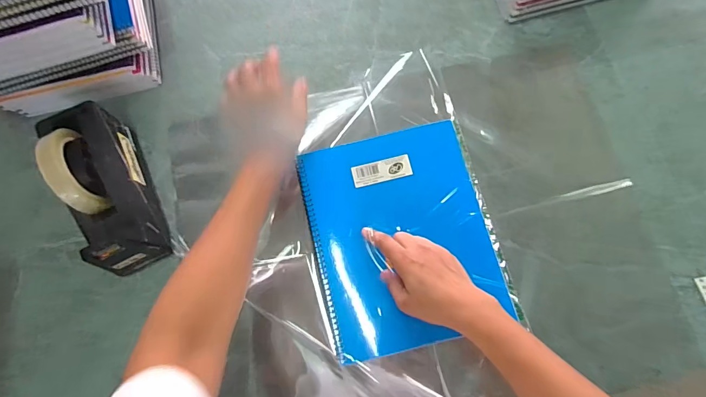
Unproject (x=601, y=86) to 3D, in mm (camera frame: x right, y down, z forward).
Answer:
(355, -160, 555)

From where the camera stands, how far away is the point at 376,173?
1.559 ft

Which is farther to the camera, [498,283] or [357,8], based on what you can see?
[357,8]

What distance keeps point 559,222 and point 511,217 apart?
0.192ft

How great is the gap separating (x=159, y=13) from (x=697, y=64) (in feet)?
2.65

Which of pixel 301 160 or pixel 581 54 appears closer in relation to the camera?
pixel 301 160

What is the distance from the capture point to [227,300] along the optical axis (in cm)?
35.4

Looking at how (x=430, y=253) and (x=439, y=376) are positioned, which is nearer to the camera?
(x=430, y=253)

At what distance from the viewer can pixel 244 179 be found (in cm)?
38.4

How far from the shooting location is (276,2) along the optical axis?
2.048 feet

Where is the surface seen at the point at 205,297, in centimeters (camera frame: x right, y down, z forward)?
(-12.7, 8.5, 33.6)

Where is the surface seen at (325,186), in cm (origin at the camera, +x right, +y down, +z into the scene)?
(-3.4, -1.4, 47.2)

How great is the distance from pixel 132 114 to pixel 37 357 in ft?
1.15

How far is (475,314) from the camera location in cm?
34.6

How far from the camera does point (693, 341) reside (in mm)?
463

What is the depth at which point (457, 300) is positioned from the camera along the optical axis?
0.35m

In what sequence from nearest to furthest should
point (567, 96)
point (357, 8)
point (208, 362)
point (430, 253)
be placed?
1. point (208, 362)
2. point (430, 253)
3. point (567, 96)
4. point (357, 8)

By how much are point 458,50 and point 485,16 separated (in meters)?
0.08

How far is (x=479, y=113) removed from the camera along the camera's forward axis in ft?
1.82

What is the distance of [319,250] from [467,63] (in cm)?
35.4

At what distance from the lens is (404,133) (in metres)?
0.48

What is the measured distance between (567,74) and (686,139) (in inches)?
7.18

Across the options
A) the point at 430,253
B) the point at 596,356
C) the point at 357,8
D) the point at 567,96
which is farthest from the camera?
the point at 357,8
